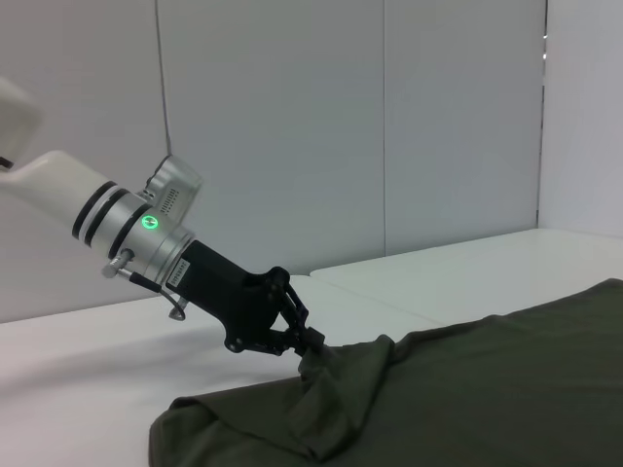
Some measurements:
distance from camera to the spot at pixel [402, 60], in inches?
Approximately 40.5 in.
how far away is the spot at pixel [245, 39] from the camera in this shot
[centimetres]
Approximately 87.5 cm.
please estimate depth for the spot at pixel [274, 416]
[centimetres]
Approximately 46.3 cm.
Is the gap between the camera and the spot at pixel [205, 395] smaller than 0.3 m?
No.
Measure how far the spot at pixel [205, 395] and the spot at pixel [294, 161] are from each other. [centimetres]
Approximately 52.3 cm.
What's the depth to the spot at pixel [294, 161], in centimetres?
Approximately 95.2 cm.
